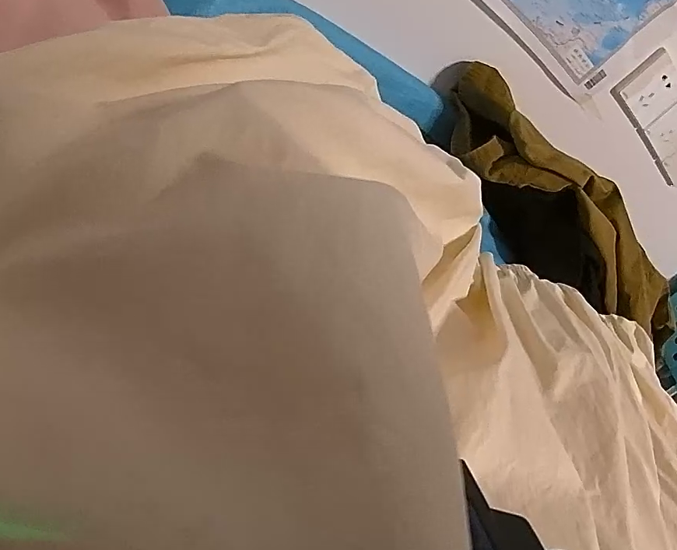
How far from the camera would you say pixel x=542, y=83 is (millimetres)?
404 mm, roughly.
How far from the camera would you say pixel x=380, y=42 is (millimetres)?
353 mm, roughly.
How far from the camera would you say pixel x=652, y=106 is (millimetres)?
429 mm, roughly.
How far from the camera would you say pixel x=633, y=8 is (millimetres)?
331 mm, roughly.
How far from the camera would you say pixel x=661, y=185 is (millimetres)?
540 mm, roughly.
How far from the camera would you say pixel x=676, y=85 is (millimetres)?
404 mm, roughly.
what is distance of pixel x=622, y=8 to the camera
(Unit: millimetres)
Pixel x=622, y=8 sits about 333 mm away.
